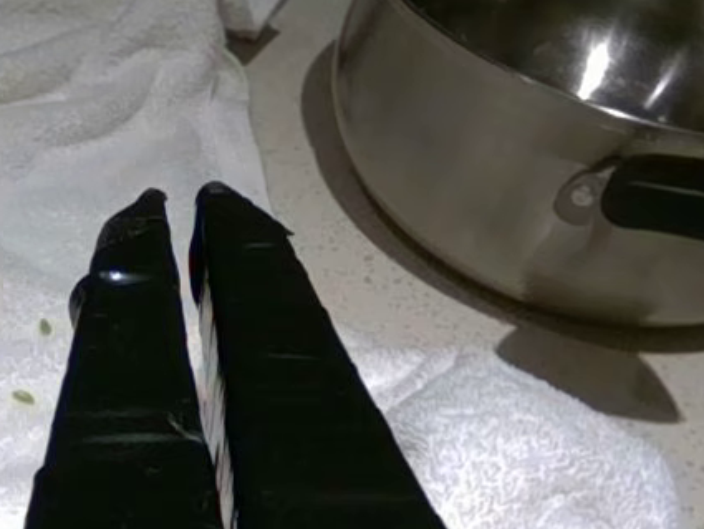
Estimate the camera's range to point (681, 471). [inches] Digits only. 17.7
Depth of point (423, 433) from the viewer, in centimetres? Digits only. 31.5
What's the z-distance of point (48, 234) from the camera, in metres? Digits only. 0.441
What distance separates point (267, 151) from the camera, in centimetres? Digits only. 52.4
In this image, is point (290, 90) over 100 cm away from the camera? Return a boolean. false
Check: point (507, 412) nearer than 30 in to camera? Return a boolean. true
